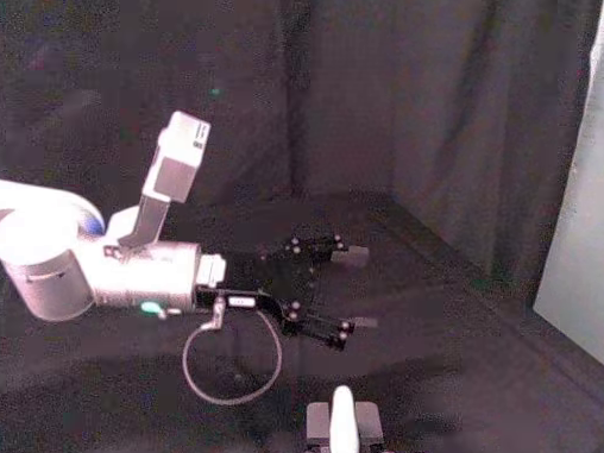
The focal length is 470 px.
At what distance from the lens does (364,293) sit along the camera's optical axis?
597 mm

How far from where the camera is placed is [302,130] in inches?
32.82

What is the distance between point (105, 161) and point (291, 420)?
560mm

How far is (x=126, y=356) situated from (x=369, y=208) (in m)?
0.50

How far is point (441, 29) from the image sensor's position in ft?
2.52

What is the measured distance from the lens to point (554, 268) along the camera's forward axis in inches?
35.16

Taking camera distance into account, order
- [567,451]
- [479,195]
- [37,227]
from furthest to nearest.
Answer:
[479,195] → [567,451] → [37,227]

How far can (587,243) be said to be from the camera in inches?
32.12

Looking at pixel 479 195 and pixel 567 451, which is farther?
pixel 479 195

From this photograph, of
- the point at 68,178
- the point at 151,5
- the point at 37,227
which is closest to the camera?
the point at 37,227

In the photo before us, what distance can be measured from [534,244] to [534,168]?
146 millimetres

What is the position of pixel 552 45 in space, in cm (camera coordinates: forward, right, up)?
(74.7, 40.1, 28.9)

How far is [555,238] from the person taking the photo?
0.88 metres

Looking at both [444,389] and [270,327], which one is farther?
[270,327]

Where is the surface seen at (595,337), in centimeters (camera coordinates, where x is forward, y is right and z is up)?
(82.7, 53.1, -20.0)

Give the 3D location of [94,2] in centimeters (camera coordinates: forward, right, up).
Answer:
(67.2, -29.3, 31.6)

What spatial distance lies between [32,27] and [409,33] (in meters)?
0.57

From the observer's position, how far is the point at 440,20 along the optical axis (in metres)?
0.76

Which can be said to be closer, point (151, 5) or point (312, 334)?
point (312, 334)

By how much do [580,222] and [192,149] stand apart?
78.0cm

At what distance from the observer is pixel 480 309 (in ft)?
1.83

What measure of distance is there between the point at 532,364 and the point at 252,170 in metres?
0.55

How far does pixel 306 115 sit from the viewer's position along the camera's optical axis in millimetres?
823
